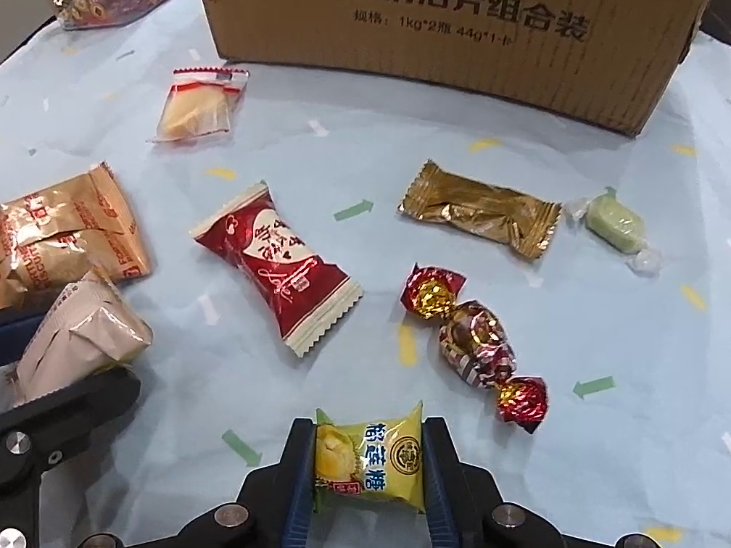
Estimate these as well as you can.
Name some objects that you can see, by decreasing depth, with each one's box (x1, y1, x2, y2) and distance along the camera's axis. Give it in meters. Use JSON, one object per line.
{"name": "gold wrapped candy", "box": [399, 160, 561, 260], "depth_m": 0.159}
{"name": "light green candy", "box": [585, 191, 646, 254], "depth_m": 0.157}
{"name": "red candy packet", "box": [191, 182, 362, 357], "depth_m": 0.143}
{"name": "brown twist-wrapped candy", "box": [401, 265, 549, 433], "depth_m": 0.130}

